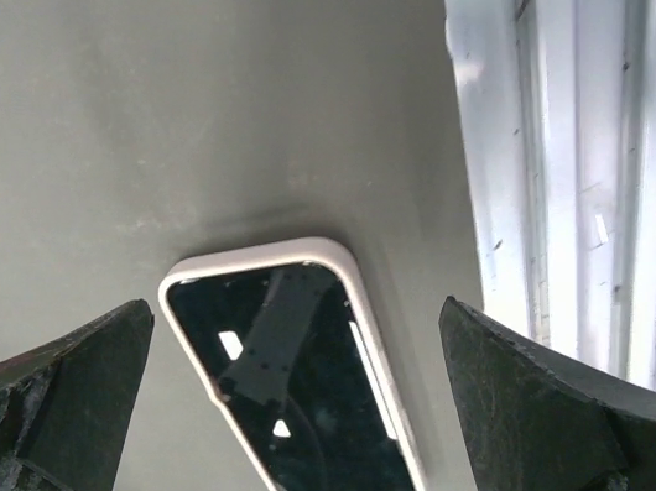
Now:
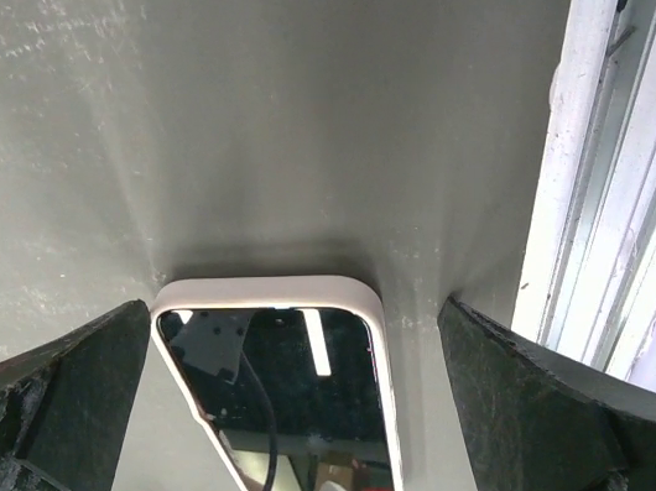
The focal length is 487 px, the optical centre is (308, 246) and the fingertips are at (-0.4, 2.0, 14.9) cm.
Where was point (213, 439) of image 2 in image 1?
[232, 425]
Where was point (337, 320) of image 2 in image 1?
[319, 280]
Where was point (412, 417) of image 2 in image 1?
[415, 389]
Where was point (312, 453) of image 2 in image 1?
[324, 434]
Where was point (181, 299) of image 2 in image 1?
[186, 273]
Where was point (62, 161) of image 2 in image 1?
[85, 161]
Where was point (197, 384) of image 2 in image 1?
[209, 360]
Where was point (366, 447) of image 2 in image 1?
[368, 420]
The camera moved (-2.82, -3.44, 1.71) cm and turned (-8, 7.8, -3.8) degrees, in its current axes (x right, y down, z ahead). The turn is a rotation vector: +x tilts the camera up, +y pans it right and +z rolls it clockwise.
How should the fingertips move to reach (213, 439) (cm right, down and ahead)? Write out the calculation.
Match in image 1: (232, 425)
Lens distortion: small
With the camera's turn undone = (232, 425) rotated by (8, -7.8, 3.8) degrees = (157, 348)
Parallax in y = 348 − 439 = -91 px
Pixels from centre = 348 − 246 = 102 px
Depth = (focal length × move down − pixels from centre × move ahead) / parallax = (487 × (-3.44) − 102 × 1.71) / (-91) = (-1675.28 − 174.42) / (-91) = -1849.7 / (-91) = 20.3 cm
Right of the camera = (x − centre x) × depth / focal length = (213 − 308) × 20.3 / 487 = -4.0 cm
Down from the camera = (y − centre y) × depth / focal length = (439 − 246) × 20.3 / 487 = 8.0 cm
From the fingertips = (right, down, depth) − fingertips = (-4.0, 8.0, 20.3) − (-0.4, 2.0, 14.9) = (-3.6, 6.0, 5.4) cm
Is that point where the fingertips would close? no
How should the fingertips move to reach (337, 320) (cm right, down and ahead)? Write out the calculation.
Match in image 1: (319, 280)
Lens distortion: small
With the camera's turn undone = (319, 280) rotated by (8, -7.8, 3.8) degrees = (252, 210)
Parallax in y = 210 − 320 = -110 px
Pixels from centre = 210 − 246 = -36 px
Depth = (focal length × move down − pixels from centre × move ahead) / parallax = (487 × (-3.44) − (-36) × 1.71) / (-110) = (-1675.28 − (-61.56)) / (-110) = -1613.72 / (-110) = 14.7 cm
Right of the camera = (x − centre x) × depth / focal length = (337 − 308) × 14.7 / 487 = 0.9 cm
Down from the camera = (y − centre y) × depth / focal length = (320 − 246) × 14.7 / 487 = 2.2 cm
From the fingertips = (right, down, depth) − fingertips = (0.9, 2.2, 14.7) − (-0.4, 2.0, 14.9) = (1.3, 0.2, -0.2) cm
Is that point where the fingertips would close? yes
